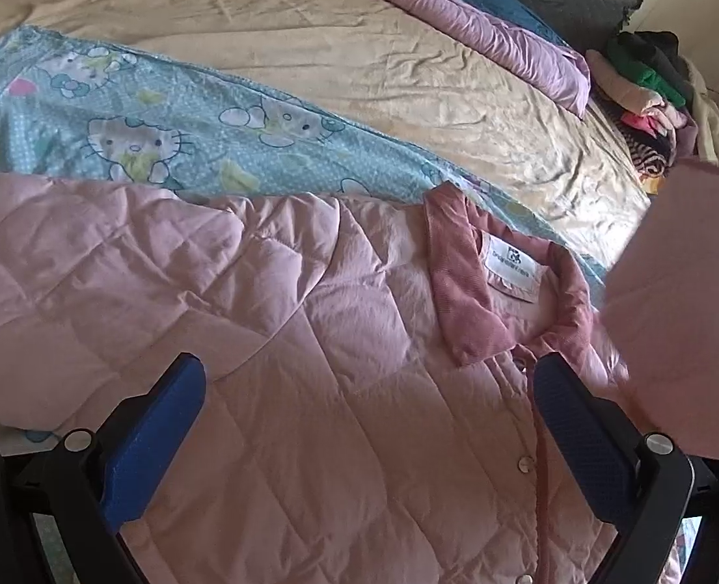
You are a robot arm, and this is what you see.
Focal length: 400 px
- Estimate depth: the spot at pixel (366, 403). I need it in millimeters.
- 257 mm
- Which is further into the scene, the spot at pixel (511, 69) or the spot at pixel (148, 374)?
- the spot at pixel (511, 69)
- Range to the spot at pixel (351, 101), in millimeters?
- 485 mm
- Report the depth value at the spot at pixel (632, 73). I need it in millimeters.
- 1220 mm
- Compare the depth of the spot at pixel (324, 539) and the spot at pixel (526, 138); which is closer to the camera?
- the spot at pixel (324, 539)
